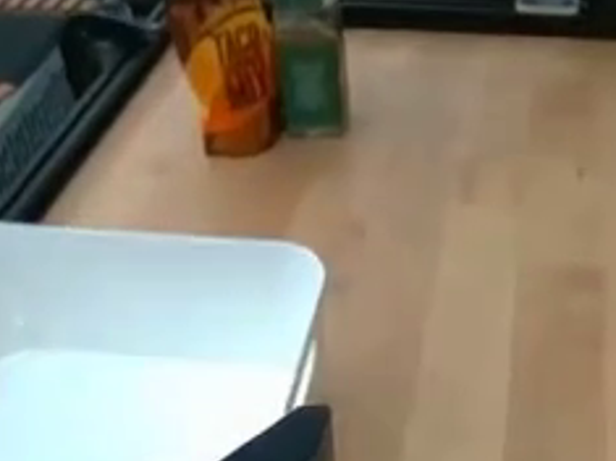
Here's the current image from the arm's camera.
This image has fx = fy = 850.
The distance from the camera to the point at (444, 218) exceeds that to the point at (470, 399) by 11.5 cm.
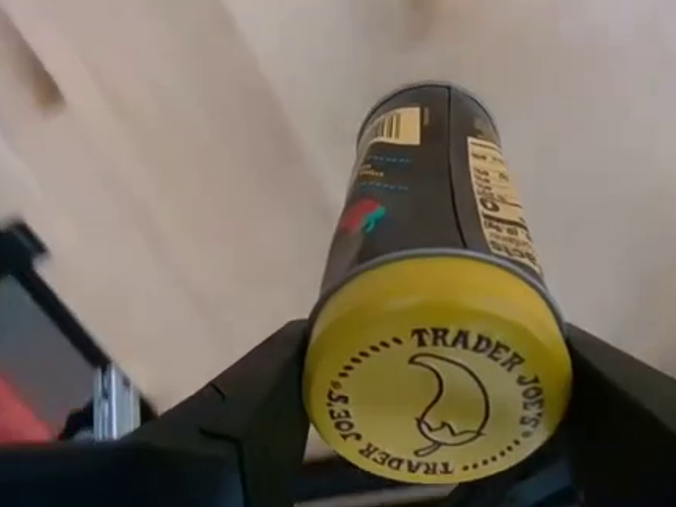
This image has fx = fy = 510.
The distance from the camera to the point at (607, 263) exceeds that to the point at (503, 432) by 12.5 cm.
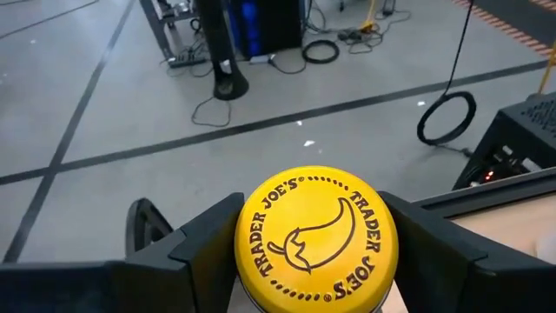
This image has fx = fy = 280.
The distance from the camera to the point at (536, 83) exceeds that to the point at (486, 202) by 143.1 cm.
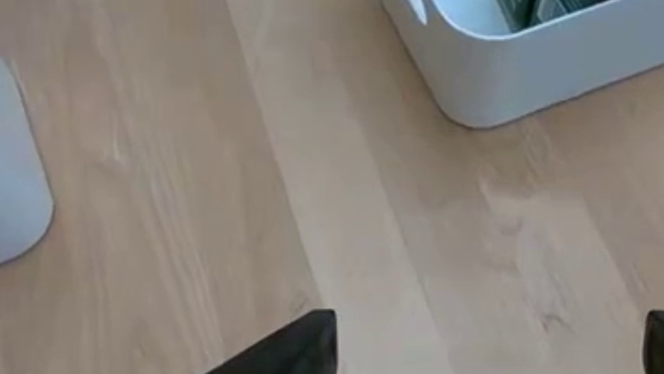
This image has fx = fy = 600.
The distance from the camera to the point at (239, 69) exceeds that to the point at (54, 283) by 4.8 cm.
